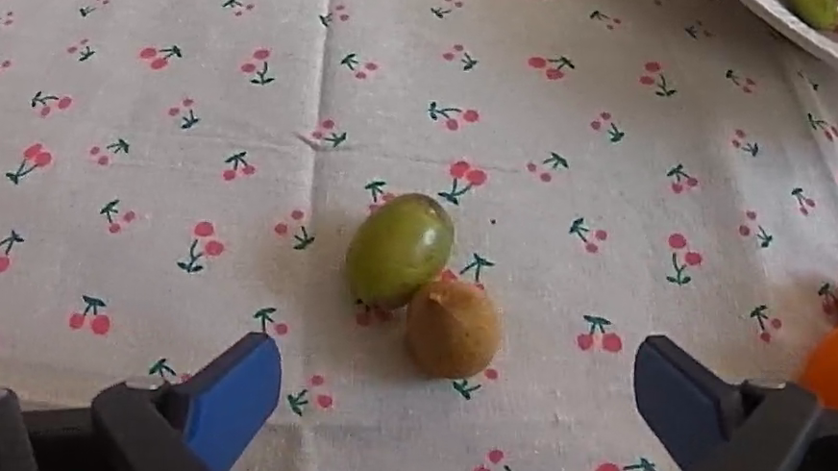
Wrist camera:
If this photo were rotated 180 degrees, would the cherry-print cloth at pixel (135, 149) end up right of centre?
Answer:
Yes
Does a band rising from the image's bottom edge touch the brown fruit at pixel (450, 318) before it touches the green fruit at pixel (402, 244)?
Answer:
Yes
